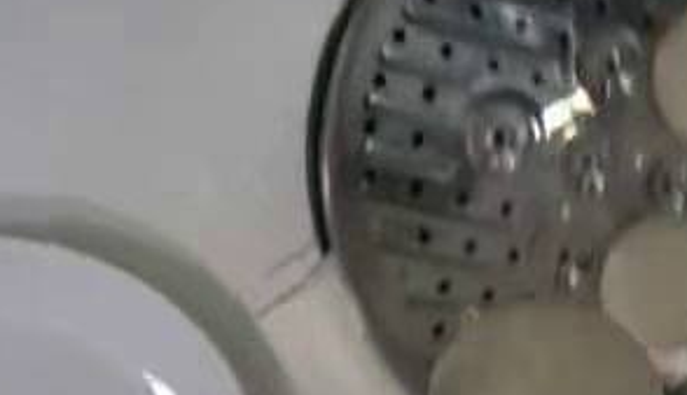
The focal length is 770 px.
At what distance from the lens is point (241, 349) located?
1.728 ft

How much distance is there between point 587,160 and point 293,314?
23.2 centimetres

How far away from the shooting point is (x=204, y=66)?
0.508 metres

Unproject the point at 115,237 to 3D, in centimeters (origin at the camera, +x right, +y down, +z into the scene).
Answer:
(-13.7, 2.6, 51.0)

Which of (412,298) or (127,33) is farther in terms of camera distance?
(127,33)

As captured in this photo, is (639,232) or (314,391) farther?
(314,391)

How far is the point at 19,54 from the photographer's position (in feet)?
1.627

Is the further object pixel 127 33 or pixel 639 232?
pixel 127 33

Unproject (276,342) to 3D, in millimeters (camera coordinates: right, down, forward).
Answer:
(-43, 98, 529)

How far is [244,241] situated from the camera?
52.0cm

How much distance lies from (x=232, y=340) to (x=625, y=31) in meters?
0.315

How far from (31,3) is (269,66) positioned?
13.5 cm

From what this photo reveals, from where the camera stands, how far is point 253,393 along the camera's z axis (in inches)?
20.88

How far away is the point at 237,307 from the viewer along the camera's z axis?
1.716 feet

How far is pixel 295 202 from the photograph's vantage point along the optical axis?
1.712ft

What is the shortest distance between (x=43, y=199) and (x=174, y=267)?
0.083 m

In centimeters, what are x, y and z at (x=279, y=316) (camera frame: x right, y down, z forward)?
(-4.1, 8.0, 52.7)

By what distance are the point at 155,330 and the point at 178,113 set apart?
135mm

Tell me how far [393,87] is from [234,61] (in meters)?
0.161

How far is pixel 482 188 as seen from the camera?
39.3 centimetres

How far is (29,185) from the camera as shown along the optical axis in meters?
0.502
